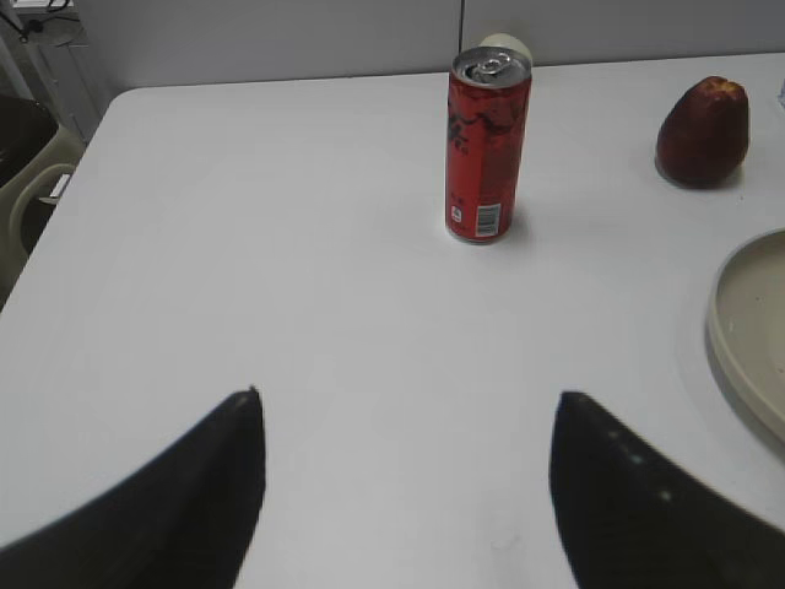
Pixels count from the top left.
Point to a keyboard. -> I can't see the keyboard here.
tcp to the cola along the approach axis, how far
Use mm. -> Around 329 millimeters to go.
